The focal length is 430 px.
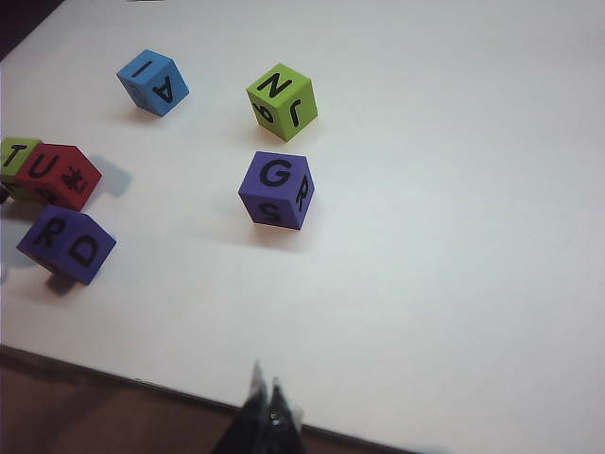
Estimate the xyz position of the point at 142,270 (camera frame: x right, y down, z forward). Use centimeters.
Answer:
(-16.2, 4.4, 42.1)

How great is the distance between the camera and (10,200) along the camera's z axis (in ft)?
1.663

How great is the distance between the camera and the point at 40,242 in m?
0.394

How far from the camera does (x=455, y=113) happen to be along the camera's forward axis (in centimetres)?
45.9

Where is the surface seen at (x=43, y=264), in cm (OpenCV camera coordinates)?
(-25.2, 3.7, 41.1)

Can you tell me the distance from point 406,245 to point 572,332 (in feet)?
0.461

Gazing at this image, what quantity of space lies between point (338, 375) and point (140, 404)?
6.89 inches

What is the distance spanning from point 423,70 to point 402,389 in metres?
0.356

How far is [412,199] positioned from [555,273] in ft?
0.439

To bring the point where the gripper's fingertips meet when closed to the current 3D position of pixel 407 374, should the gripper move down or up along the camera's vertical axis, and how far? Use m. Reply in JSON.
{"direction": "down", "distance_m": 0.076}

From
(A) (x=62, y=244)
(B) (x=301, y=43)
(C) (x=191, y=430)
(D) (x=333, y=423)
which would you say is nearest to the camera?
(D) (x=333, y=423)

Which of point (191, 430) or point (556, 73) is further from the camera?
point (556, 73)

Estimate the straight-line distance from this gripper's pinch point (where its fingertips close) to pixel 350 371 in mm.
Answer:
257

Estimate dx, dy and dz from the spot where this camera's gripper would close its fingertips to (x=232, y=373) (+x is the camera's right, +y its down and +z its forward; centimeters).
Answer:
(-5.3, 8.4, 25.7)

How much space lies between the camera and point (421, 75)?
0.498 meters

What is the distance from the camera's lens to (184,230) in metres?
0.439

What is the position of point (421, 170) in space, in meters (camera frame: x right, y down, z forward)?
(0.112, -0.054, 0.426)

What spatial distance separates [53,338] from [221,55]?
40.1cm

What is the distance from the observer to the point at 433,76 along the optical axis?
49.3 centimetres

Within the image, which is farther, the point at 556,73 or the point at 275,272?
the point at 556,73

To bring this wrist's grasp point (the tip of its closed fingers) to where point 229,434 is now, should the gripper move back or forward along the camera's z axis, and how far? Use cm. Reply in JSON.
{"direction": "back", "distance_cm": 1.8}

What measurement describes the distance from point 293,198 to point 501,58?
11.98 inches

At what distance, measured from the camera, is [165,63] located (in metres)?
0.509

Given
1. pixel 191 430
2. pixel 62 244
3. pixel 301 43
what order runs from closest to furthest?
pixel 191 430, pixel 62 244, pixel 301 43

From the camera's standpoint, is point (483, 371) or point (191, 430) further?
point (191, 430)

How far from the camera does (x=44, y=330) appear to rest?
40.4 cm

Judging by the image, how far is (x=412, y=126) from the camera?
18.08 inches
